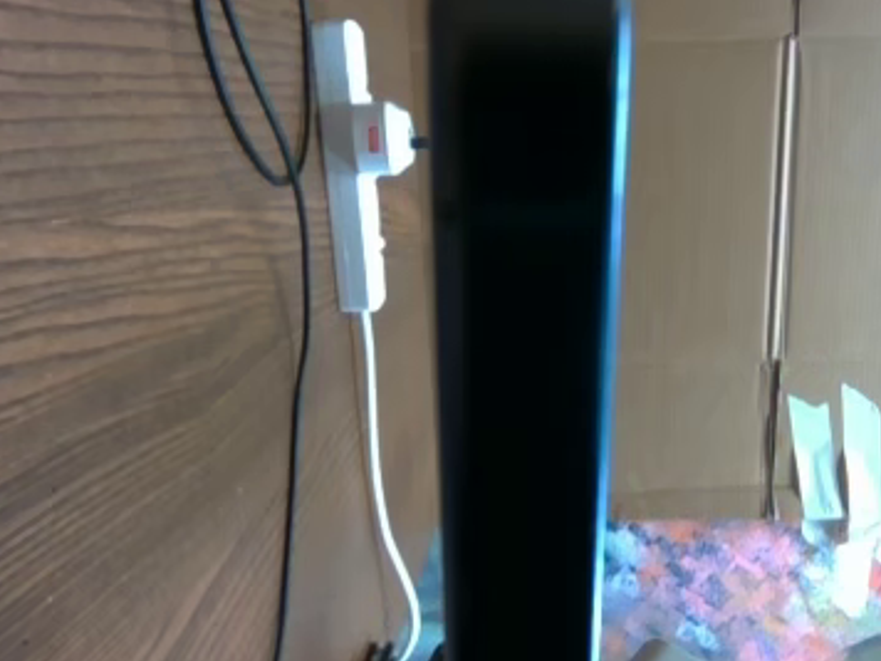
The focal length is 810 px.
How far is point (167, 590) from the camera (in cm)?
33.3
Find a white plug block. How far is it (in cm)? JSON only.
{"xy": [365, 127], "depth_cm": 56.2}
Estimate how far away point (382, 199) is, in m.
0.747
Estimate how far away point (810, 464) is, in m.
1.053
